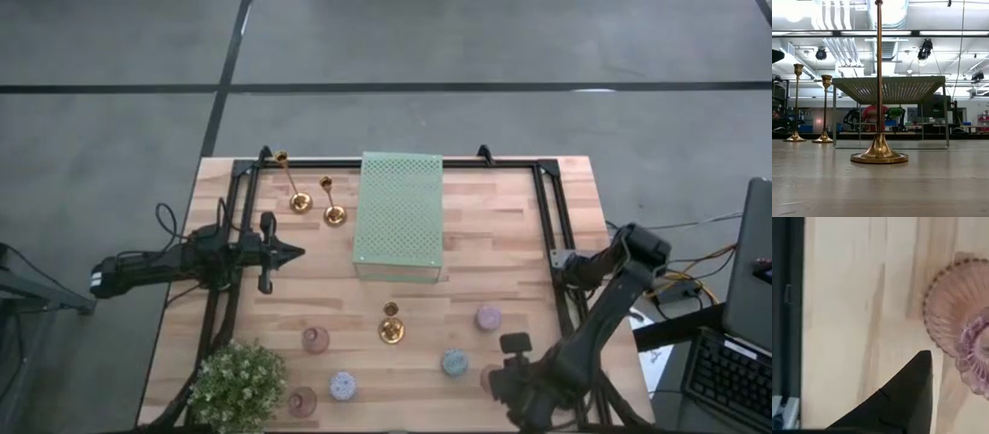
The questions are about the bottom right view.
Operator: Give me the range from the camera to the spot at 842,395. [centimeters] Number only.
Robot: 22
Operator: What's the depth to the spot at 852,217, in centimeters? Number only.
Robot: 19
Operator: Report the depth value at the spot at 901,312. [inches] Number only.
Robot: 8
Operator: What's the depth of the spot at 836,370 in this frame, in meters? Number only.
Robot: 0.22
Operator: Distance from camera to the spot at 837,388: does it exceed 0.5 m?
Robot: no
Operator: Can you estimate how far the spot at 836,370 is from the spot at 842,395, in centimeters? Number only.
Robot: 2
